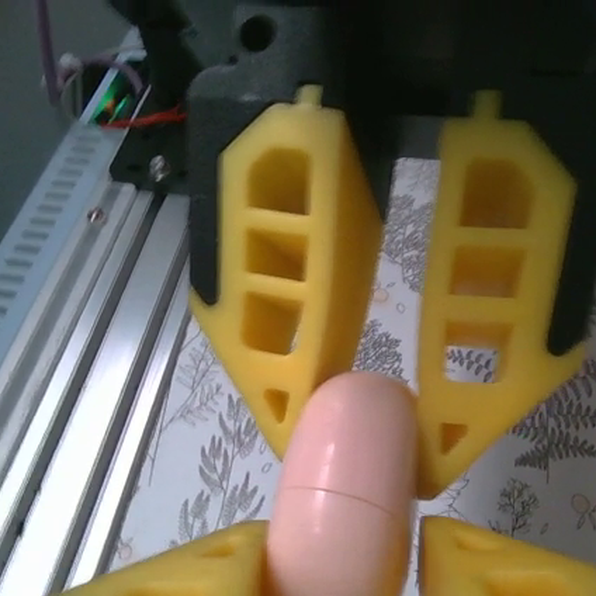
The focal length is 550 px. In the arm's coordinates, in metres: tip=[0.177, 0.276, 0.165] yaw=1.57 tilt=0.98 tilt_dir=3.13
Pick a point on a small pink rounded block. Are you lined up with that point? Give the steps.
Small pink rounded block: at (339, 544)
Spot straight below the gripper: (345, 546)
Error right in the image ~ -0.001 m
Error up in the image ~ -0.003 m
Image right, in the arm's axes = (cos(yaw), sin(yaw)) = (cos(1.57), sin(1.57)) = (0.001, 1.000)
Image up, in the arm's axes = (-sin(yaw), cos(yaw)) = (-1.000, 0.001)
Move = error right * image right + error up * image up = -0.001 * (0.001, 1.000) + (-0.003) * (-1.000, 0.001) = (0.003, -0.001) m
Target = tip + move = (0.177, 0.276) + (0.003, -0.001) = (0.180, 0.275) m
Length of the move = sqrt(0.003**2 + (-0.001)**2) = 0.003 m
Lined up (within 0.02 m)? 0.003 < 0.02, so yes
